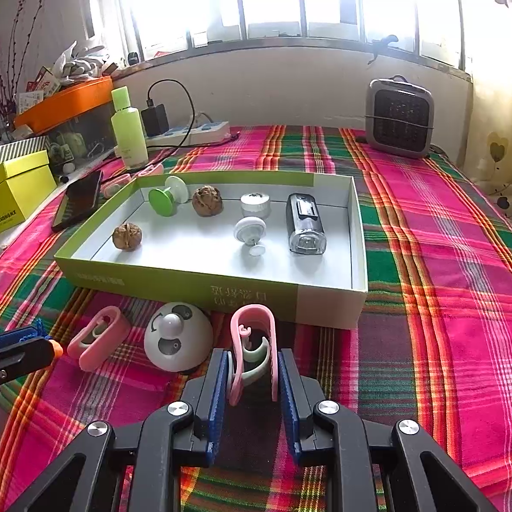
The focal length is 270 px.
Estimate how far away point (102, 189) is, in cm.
32.8
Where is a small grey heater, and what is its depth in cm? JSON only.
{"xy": [398, 108], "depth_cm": 29.8}
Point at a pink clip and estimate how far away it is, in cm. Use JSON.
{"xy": [95, 342], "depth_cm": 14.8}
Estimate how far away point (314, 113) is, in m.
0.526
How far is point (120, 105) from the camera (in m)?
0.324
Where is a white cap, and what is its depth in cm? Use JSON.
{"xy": [254, 204], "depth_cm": 22.8}
